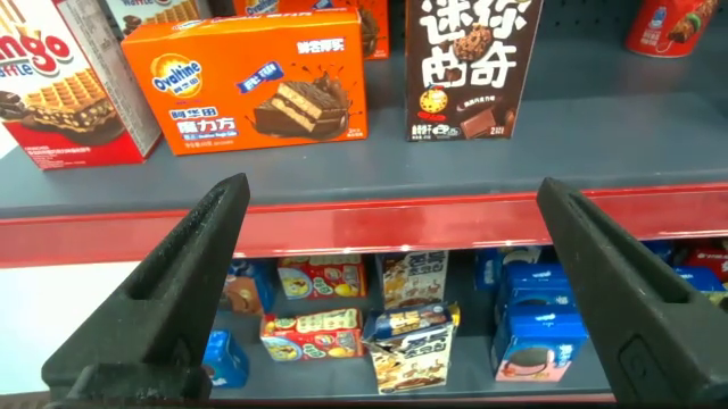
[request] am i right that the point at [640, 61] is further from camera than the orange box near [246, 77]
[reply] Yep
